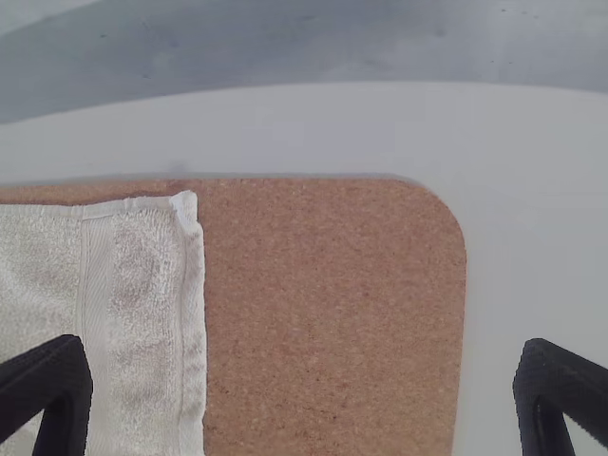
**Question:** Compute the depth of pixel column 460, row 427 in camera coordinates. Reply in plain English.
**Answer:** It's 0.249 meters away.

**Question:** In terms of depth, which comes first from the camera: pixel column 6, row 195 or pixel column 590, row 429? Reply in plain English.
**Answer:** Pixel column 590, row 429, by the look of it.

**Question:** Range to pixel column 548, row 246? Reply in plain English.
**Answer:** Maybe 0.255 meters.

